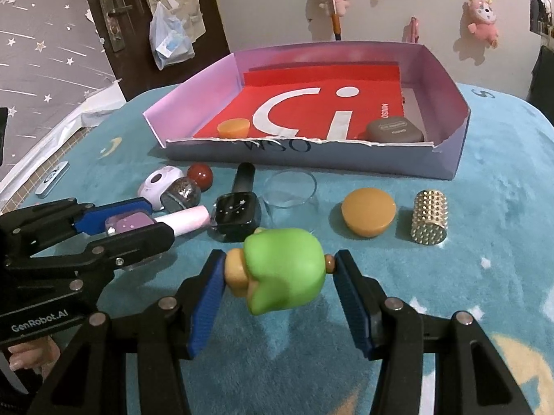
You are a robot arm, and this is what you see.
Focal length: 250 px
For the green toy at [279, 268] and the studded cylinder at [427, 226], which is farther from the camera?
Answer:
The studded cylinder
Planning a pinch grasp: is the green toy at [279, 268] narrower than the 90 millimeters finger gap?
Answer:
Yes
